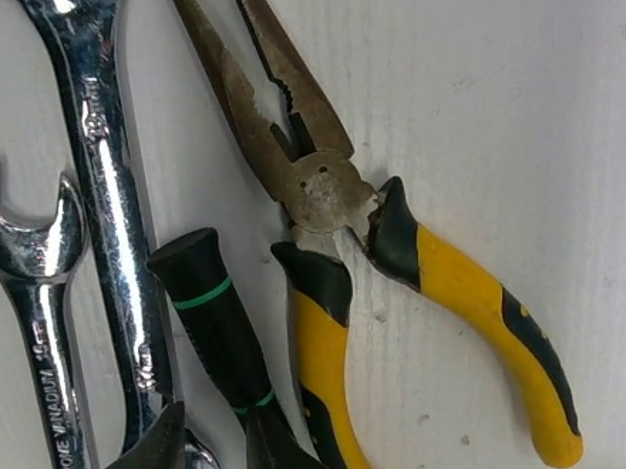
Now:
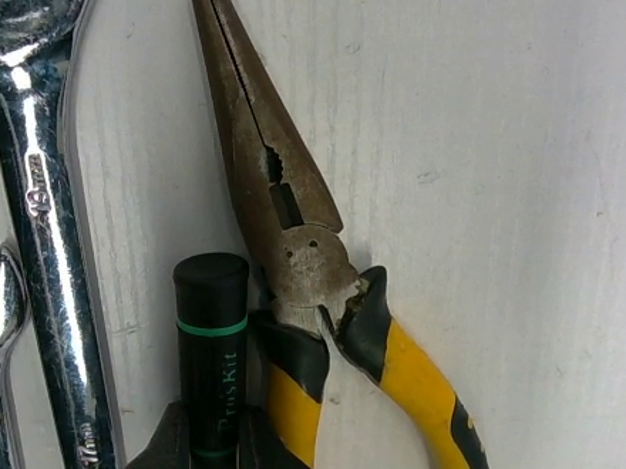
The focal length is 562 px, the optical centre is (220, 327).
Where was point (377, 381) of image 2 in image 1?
[418, 288]
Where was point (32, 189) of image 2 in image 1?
[87, 116]
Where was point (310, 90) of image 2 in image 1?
[345, 4]
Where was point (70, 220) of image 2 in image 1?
[123, 145]
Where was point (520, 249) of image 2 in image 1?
[559, 153]
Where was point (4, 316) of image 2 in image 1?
[65, 241]
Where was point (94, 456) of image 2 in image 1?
[151, 379]
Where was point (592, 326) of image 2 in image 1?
out of view
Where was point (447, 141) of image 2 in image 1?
[480, 46]
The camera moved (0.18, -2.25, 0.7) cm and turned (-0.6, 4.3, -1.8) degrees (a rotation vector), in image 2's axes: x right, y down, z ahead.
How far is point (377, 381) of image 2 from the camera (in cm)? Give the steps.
In image 1: (418, 288)
Lens distortion: small
With the camera's turn undone = (418, 288) rotated by (0.6, -4.3, 1.8) degrees = (373, 288)
Disparity in y = 288 - 381 = -93 px
Pixels from centre = 288 - 327 = -39 px
Depth = (focal length * move down - pixels from centre * move ahead) / disparity = (562 * (-2.25) - (-39) * 0.7) / (-93) = (-1264.5 - (-27.3)) / (-93) = -1237.2 / (-93) = 13.3 cm
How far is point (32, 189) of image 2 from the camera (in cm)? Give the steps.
In image 1: (87, 116)
Lens distortion: small
With the camera's turn undone = (87, 116) rotated by (0.6, -4.3, 1.8) degrees = (48, 100)
Disparity in y = 100 - 189 = -89 px
Pixels from centre = 100 - 327 = -227 px
Depth = (focal length * move down - pixels from centre * move ahead) / disparity = (562 * (-2.25) - (-227) * 0.7) / (-89) = (-1264.5 - (-158.9)) / (-89) = -1105.6 / (-89) = 12.4 cm
